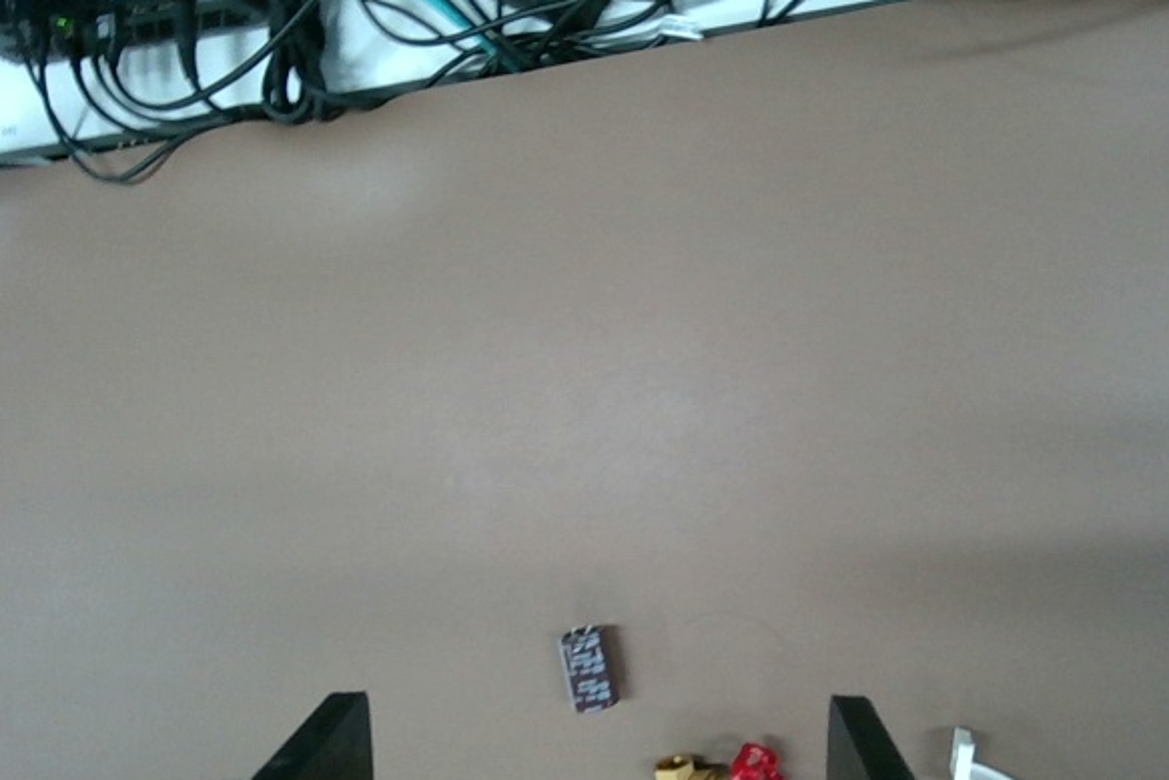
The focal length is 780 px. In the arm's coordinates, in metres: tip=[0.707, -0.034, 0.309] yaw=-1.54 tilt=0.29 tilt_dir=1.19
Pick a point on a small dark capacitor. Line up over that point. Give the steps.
Small dark capacitor: at (588, 668)
Going straight down, the gripper lands at: (769, 559)
Offset right in the picture ≈ -0.108 m
Offset up in the picture ≈ -0.065 m
Picture right, in the arm's axes = (cos(yaw), sin(yaw)) = (cos(-1.54), sin(-1.54)) = (0.031, -1.000)
Picture up, in the arm's axes = (-sin(yaw), cos(yaw)) = (1.000, 0.031)
Move = offset right × picture right + offset up × picture up = -0.108 × (0.031, -1.000) + (-0.065) × (1.000, 0.031) = (-0.068, 0.106) m
Goal = tip + move = (0.707, -0.034) + (-0.068, 0.106) = (0.639, 0.072) m
Length of the move = √((-0.068)² + 0.106²) = 0.126 m
Lined up before moving (within 0.02 m)? 0.126 ≥ 0.02, so no
